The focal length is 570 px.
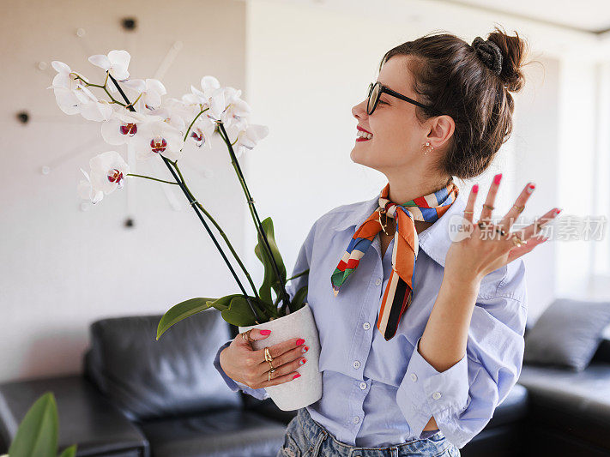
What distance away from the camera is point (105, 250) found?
10.5 feet

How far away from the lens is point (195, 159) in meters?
3.40

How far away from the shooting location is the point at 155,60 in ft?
10.8

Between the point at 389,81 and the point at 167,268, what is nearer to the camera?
the point at 389,81

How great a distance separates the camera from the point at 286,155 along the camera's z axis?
3725mm

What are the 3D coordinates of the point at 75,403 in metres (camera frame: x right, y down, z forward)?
(-1.07, 0.81, 2.65)

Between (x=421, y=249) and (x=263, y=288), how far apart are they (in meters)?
0.34

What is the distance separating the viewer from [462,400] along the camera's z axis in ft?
3.35

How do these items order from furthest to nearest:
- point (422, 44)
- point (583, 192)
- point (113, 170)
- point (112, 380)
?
1. point (583, 192)
2. point (112, 380)
3. point (422, 44)
4. point (113, 170)

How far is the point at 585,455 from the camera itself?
3140 millimetres

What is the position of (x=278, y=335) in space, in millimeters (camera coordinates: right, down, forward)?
(-53, 215, 1152)

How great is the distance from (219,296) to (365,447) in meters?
2.44

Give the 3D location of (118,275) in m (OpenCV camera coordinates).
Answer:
(-1.05, 0.27, 3.24)

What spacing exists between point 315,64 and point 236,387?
2898mm

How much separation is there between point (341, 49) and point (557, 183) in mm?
2323

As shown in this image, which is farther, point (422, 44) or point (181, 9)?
point (181, 9)

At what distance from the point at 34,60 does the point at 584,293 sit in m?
4.77

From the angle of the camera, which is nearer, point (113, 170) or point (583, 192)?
point (113, 170)

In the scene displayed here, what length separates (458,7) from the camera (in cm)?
380

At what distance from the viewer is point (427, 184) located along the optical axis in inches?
48.2

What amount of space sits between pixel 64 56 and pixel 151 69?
465 millimetres

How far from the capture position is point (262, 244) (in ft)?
3.98

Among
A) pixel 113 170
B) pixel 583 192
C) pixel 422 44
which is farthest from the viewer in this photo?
pixel 583 192
